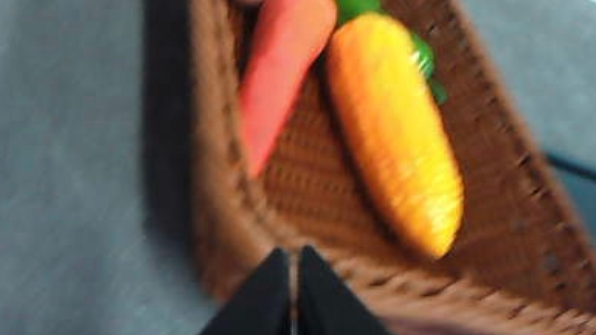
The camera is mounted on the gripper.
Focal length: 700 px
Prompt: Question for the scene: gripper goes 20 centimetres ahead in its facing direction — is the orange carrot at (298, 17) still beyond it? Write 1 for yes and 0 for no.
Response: 1

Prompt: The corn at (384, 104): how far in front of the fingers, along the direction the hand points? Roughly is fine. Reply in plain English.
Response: The gripper's remaining advance to be level with the corn at (384, 104) is 21 centimetres.

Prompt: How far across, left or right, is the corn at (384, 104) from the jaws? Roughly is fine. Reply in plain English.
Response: The left/right displacement of the corn at (384, 104) relative to the tool tip is 4 centimetres to the right.

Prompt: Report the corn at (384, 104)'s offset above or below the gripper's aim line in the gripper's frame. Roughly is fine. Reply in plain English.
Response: The TCP, moving up or down in gripper coordinates to center on the corn at (384, 104), needs to go 5 centimetres down.

